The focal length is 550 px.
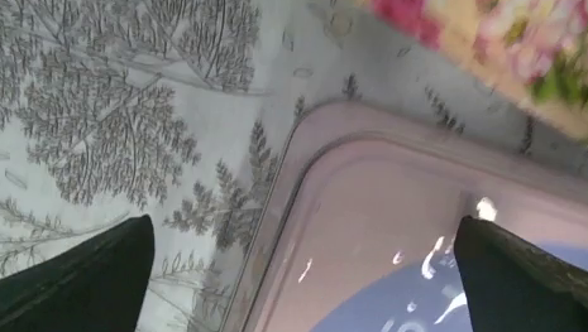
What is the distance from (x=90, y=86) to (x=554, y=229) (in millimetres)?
157

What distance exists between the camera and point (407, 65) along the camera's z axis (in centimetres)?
19.4

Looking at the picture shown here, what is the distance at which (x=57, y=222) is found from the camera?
8.20 inches

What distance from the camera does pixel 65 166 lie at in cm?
20.0

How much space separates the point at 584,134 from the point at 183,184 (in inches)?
5.88

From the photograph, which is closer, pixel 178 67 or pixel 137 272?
pixel 137 272

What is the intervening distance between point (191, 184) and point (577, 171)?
152mm

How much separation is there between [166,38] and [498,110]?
4.87 inches

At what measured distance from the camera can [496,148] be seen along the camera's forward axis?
8.09 inches

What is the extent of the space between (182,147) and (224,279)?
0.06 metres

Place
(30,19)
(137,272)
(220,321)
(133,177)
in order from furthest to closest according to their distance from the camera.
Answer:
(220,321) → (133,177) → (30,19) → (137,272)

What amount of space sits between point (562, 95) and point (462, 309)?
0.307 feet

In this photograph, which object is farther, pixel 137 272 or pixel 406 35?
pixel 406 35

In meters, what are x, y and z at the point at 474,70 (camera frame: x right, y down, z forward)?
(0.061, -0.033, 0.181)

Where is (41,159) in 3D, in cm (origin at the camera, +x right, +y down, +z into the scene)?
(-9.1, -0.2, 19.9)

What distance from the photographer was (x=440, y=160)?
14.8cm

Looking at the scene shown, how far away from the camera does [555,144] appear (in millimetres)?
209

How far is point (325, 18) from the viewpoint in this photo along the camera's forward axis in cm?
18.6

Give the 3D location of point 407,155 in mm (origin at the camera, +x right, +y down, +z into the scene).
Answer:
(31, -3, 146)

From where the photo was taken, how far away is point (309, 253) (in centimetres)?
15.0

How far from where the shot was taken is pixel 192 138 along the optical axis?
199 mm

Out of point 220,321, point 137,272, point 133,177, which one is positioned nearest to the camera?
point 137,272
